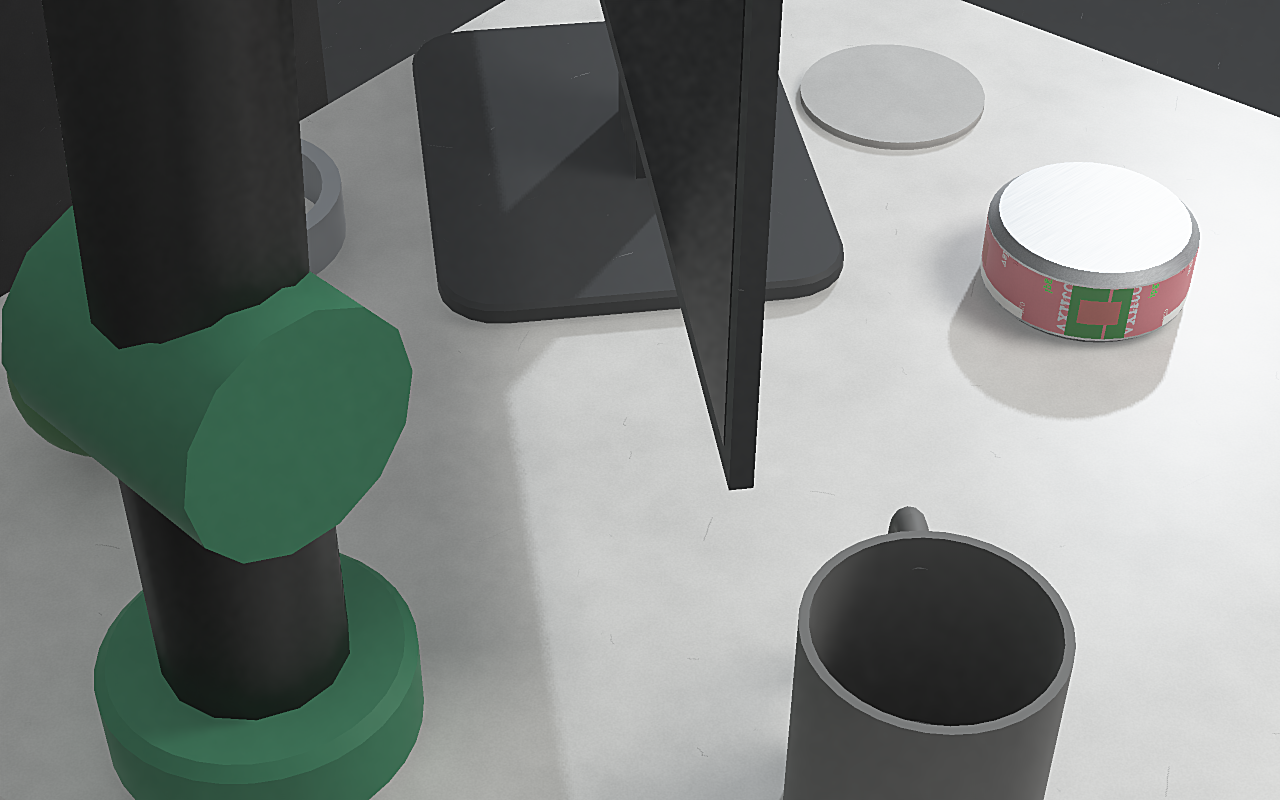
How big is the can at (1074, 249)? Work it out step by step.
Actual span ~ 8.3 cm
Edge pixels: (984, 236), (1193, 268)
Span in pixels = sqrt((1193 - 984)**2 + (268 - 236)**2) = 211 px
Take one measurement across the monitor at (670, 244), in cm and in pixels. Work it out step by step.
Actual span ~ 17.0 cm
Edge pixels: (436, 272), (835, 225)
Span in pixels = sqrt((835 - 436)**2 + (272 - 225)**2) = 402 px
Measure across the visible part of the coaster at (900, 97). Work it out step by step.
Actual span ~ 8.6 cm
Edge pixels: (800, 97), (984, 97)
Span in pixels = 984 - 800 = 184 px
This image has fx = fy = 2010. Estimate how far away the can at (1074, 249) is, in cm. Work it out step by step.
Distance = focal length * actual span / span in pixels = 2010 * 8.3 / 211 = 79.1 cm
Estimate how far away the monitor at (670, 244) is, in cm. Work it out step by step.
Distance = focal length * actual span / span in pixels = 2010 * 17.0 / 402 = 85.0 cm
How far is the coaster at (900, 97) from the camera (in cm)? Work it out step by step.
Distance = focal length * actual span / span in pixels = 2010 * 8.6 / 184 = 93.9 cm
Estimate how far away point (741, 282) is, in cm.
57.9
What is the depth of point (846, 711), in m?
0.551
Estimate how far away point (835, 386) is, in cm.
78.4
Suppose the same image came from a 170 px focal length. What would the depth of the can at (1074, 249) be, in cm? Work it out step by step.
Distance = focal length * actual span / span in pixels = 170 * 8.3 / 211 = 6.7 cm
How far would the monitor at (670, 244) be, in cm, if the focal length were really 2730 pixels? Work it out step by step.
Distance = focal length * actual span / span in pixels = 2730 * 17.0 / 402 = 115.4 cm
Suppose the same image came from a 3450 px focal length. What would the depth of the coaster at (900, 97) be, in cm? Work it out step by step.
Distance = focal length * actual span / span in pixels = 3450 * 8.6 / 184 = 161.2 cm
